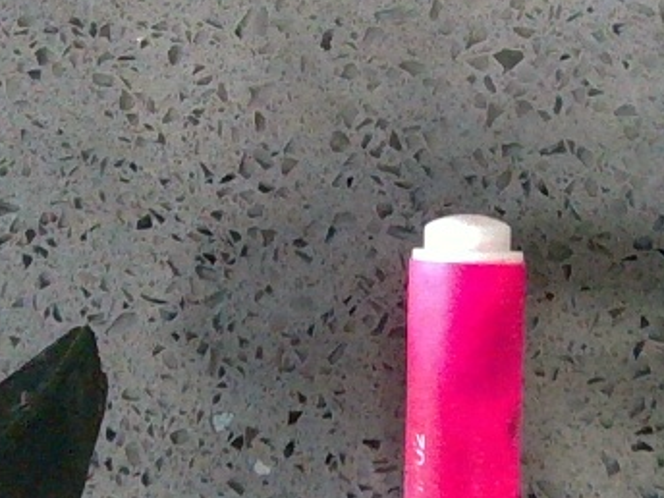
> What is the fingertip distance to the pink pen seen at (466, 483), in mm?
18 mm in a straight line.
